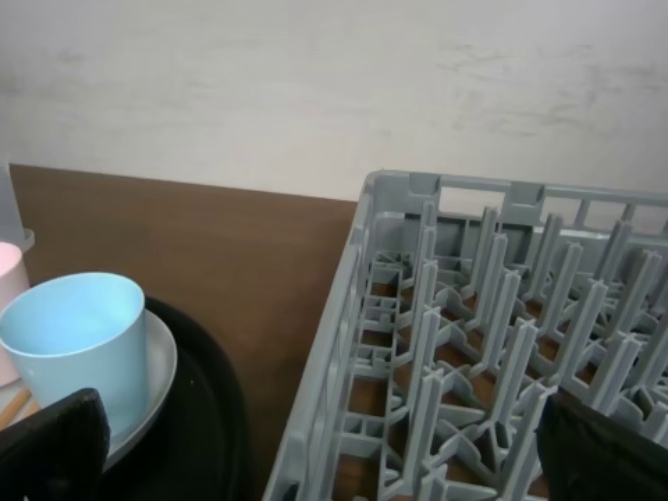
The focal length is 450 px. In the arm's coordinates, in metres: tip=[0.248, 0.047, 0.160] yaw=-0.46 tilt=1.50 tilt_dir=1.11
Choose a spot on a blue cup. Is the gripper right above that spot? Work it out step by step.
Blue cup: pixel (71, 324)
Going straight down, the gripper lands: below the image
Gap right in the image ≈ -0.159 m
Gap up in the image ≈ 0.163 m
Image right, in the arm's axes = (cos(yaw), sin(yaw)) = (cos(-0.46), sin(-0.46)) = (0.896, -0.444)
Image up, in the arm's axes = (-sin(yaw), cos(yaw)) = (0.444, 0.896)
Move = gap right · image right + gap up · image up = -0.159 · (0.896, -0.444) + 0.163 · (0.444, 0.896) = (-0.070, 0.217) m
New position = tip + move = (0.248, 0.047) + (-0.070, 0.217) = (0.178, 0.264) m
Length of the move = √((-0.070)² + 0.217²) = 0.228 m
Lined up (within 0.02 m)? 0.228 ≥ 0.02, so no
